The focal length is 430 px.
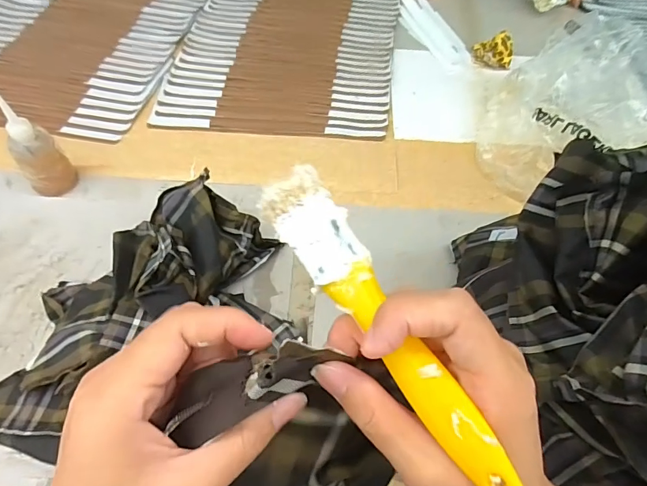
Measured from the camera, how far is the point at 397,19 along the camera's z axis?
38.41 inches

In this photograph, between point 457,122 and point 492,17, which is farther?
point 492,17

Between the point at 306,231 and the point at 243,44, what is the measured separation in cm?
84.1

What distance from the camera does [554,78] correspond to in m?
0.710

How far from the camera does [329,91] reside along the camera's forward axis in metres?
0.830

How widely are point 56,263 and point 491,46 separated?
86.3 cm

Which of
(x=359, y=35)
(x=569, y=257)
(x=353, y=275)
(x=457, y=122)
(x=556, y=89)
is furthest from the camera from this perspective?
(x=359, y=35)

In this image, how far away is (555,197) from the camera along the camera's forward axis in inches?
15.79

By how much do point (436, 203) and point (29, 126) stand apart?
607 mm

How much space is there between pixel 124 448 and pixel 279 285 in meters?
0.436

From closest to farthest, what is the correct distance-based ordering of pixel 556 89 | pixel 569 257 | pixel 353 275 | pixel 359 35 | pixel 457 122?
pixel 353 275, pixel 569 257, pixel 556 89, pixel 457 122, pixel 359 35

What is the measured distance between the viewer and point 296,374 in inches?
6.91

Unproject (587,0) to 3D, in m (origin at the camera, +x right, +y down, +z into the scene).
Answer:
(0.618, -0.566, 1.028)

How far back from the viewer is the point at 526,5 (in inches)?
39.63

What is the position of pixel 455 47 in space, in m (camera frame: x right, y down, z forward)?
(0.278, -0.410, 0.924)

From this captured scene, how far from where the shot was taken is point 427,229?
0.667 metres

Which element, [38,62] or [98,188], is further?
[38,62]

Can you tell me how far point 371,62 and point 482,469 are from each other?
0.851m

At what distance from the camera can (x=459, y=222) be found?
650mm

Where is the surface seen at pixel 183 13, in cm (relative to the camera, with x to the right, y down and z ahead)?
(-30.3, -49.5, 95.4)

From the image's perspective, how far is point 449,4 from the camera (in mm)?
1020

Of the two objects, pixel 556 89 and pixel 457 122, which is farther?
pixel 457 122

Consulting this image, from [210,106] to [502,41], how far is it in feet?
1.906
